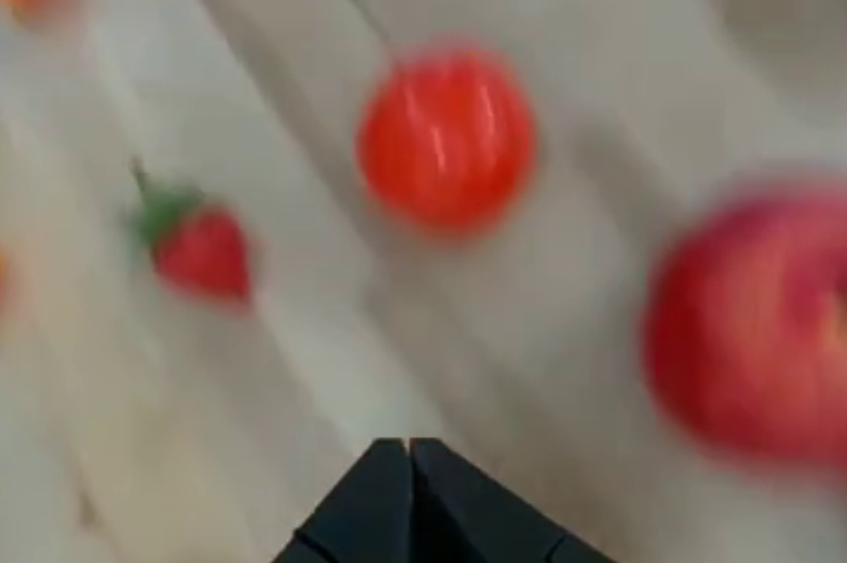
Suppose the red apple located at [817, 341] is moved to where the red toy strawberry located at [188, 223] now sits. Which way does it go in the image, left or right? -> Left
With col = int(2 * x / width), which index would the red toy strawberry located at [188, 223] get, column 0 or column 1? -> Column 0
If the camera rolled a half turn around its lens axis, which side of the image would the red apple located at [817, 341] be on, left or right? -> Left
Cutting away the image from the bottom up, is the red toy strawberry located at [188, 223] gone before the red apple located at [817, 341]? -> No
